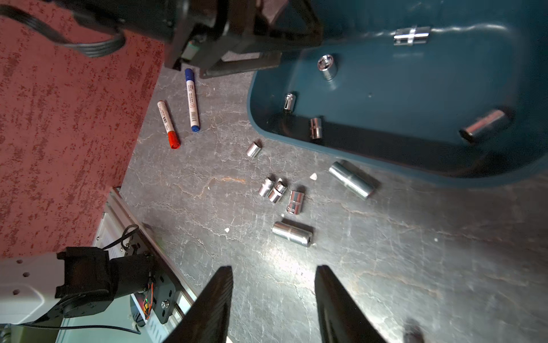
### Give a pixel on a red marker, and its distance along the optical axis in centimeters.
(168, 125), 42.6 cm

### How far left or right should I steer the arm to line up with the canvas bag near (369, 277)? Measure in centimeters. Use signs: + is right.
No canvas bag in view.

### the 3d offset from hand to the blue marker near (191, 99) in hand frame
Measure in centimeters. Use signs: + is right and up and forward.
(-16.5, +3.0, +34.9)

